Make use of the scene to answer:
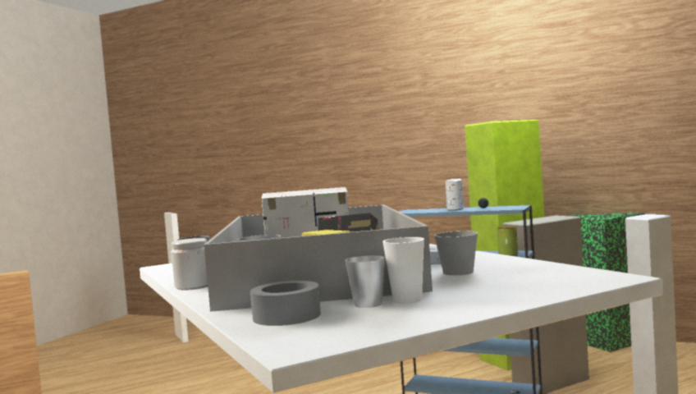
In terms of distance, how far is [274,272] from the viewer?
42.68 inches

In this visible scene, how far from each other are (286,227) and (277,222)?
0.084 ft

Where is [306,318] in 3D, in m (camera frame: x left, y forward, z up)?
(0.065, 0.960, -0.191)

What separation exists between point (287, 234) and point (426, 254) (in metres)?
0.457

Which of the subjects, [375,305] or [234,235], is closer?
[375,305]

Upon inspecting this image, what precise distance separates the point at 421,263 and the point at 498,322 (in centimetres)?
17.7

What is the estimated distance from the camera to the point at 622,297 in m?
1.031

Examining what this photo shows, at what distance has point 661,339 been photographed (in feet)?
7.835

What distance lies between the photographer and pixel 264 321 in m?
0.956

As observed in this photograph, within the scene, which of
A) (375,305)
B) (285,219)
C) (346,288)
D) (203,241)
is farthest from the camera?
(285,219)

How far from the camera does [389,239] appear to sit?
107.4cm

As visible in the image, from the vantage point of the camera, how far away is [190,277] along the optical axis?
1.286 meters

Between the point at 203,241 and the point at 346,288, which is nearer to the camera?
the point at 346,288

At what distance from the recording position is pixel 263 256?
3.547ft

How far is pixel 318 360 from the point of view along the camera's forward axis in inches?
30.43

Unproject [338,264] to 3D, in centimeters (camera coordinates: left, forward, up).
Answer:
(1.7, 109.2, -12.1)

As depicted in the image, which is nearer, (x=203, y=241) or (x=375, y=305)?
(x=375, y=305)

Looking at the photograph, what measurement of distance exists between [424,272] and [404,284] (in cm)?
9.1

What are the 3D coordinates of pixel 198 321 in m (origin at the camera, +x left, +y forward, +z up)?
(0.265, 1.079, -0.220)

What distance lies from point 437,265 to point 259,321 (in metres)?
0.529

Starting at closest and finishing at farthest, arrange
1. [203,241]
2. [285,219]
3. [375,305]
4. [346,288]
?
[375,305]
[346,288]
[203,241]
[285,219]

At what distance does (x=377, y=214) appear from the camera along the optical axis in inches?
66.61

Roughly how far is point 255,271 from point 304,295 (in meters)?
0.157
